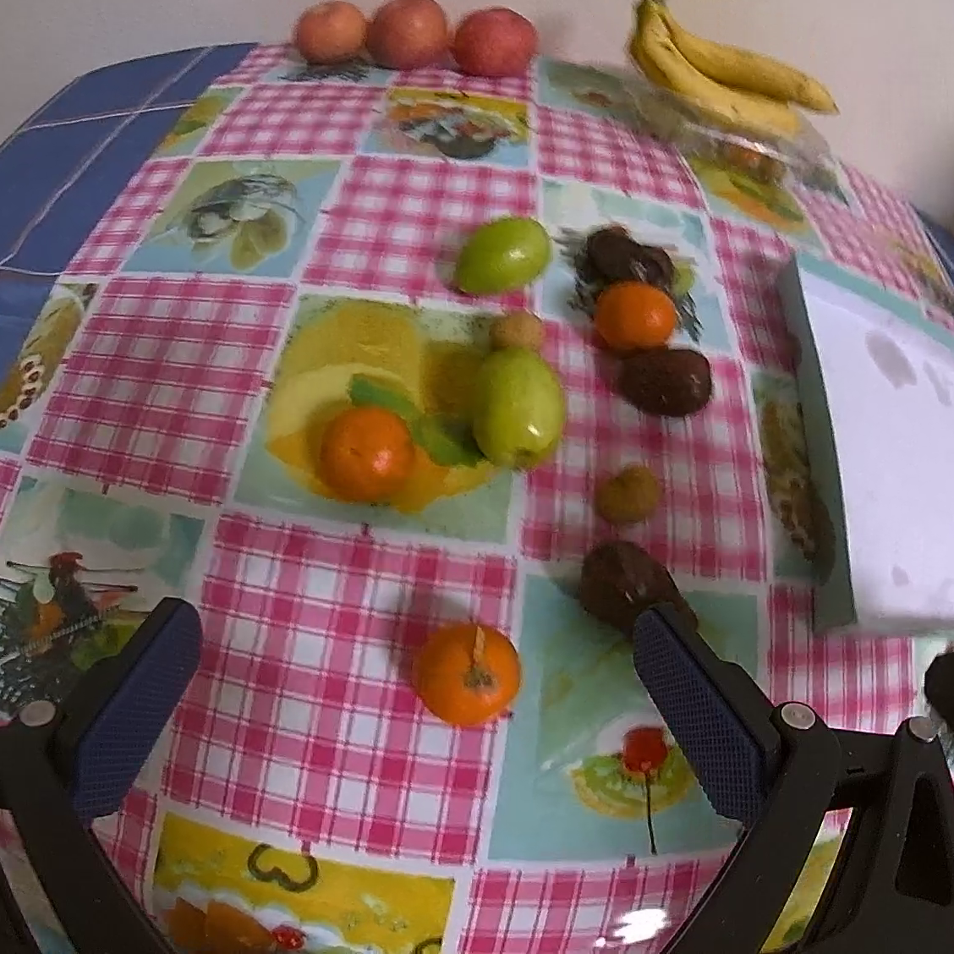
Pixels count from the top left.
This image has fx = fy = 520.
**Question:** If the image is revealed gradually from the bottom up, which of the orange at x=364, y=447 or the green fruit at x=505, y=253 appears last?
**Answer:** the green fruit

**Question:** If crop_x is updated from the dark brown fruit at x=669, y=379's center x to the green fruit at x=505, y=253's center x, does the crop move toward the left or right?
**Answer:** left

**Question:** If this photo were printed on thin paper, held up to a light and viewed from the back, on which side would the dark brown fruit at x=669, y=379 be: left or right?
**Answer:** left

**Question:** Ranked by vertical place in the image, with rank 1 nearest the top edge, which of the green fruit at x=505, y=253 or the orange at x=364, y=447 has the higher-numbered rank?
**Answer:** the orange

